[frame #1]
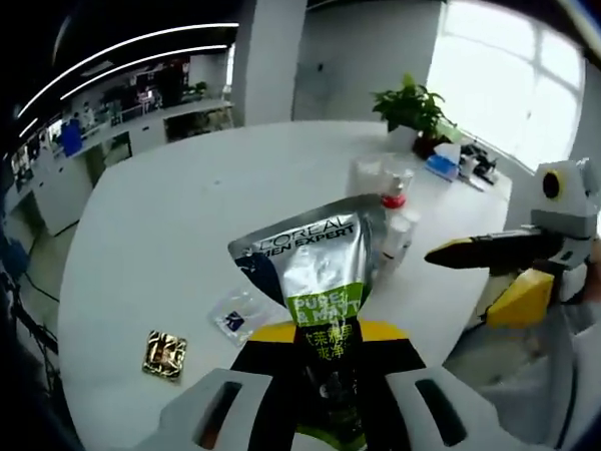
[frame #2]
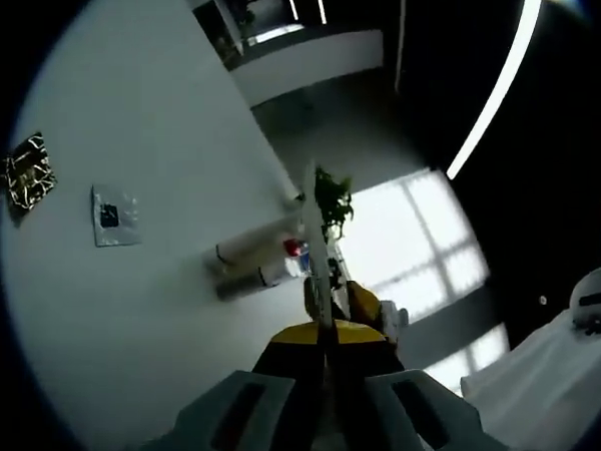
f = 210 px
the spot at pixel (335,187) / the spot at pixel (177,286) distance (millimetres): 993
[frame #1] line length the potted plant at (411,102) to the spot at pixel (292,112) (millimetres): 2335
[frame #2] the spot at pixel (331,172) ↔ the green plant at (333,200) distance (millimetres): 1698
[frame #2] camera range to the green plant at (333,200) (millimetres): 1114
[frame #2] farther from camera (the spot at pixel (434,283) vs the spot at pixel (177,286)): spot at pixel (434,283)
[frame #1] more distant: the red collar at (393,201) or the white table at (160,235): white table
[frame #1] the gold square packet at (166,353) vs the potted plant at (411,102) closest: gold square packet
